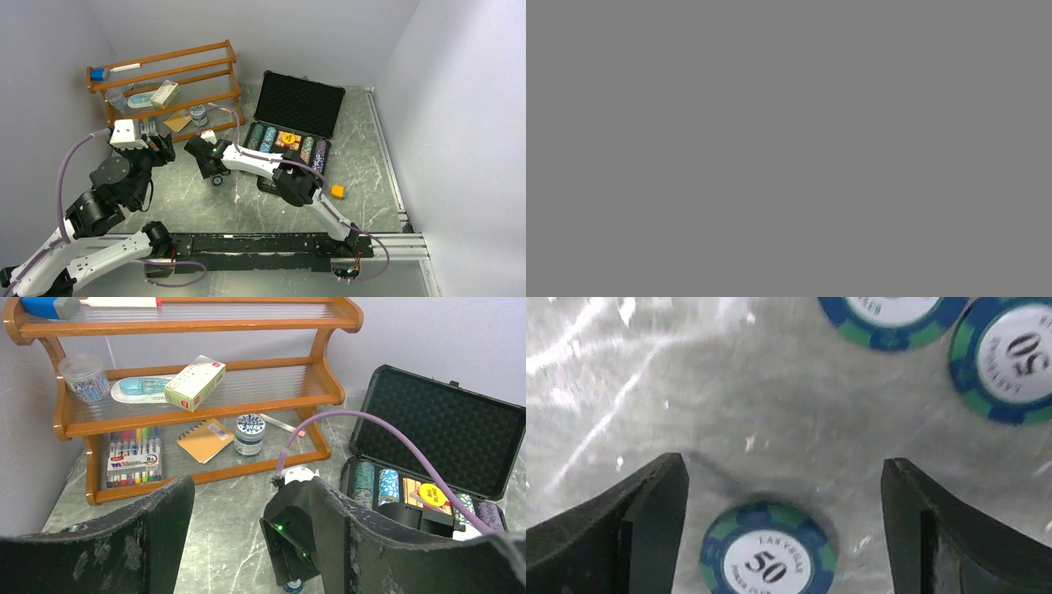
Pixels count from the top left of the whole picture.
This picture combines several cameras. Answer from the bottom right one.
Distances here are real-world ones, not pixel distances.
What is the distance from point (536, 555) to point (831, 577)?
104 mm

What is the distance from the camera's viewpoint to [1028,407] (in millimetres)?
150

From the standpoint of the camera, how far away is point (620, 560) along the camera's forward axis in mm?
102

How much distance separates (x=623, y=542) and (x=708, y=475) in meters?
0.062

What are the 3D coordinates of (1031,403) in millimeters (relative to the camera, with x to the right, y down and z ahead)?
(66, -12, 149)

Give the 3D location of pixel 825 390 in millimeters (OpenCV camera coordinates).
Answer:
(10, -15, 152)

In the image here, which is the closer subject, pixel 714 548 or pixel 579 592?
pixel 579 592

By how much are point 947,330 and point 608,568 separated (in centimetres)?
10.0

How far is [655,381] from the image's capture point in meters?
0.152

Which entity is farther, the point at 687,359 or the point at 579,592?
the point at 687,359

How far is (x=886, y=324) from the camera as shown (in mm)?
143

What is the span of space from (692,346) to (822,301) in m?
0.036

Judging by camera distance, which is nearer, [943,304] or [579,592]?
[579,592]

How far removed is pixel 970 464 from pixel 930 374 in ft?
0.099

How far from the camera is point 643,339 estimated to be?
14.7cm

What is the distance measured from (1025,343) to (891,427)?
42 mm

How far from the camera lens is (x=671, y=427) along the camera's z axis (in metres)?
0.158

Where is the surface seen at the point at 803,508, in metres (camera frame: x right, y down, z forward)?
(0.004, 0.018, 0.168)

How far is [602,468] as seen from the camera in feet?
0.539

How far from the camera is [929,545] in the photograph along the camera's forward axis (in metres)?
0.093

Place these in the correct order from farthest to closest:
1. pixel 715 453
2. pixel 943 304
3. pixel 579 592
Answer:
pixel 715 453 → pixel 943 304 → pixel 579 592

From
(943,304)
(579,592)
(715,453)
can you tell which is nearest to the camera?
(579,592)

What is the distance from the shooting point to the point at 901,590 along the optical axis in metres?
0.121
